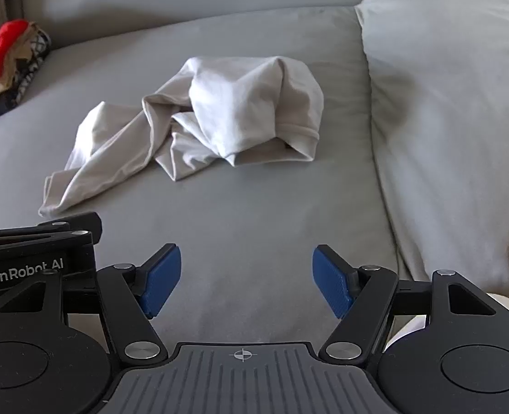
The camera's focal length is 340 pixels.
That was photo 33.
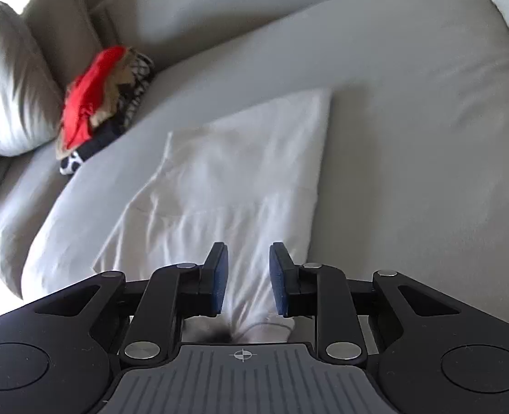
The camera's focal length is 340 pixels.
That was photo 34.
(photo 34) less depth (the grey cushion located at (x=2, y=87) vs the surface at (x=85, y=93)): The surface at (x=85, y=93).
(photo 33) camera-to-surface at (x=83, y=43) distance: 63.9 cm.
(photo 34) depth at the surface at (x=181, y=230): 28.8 cm.
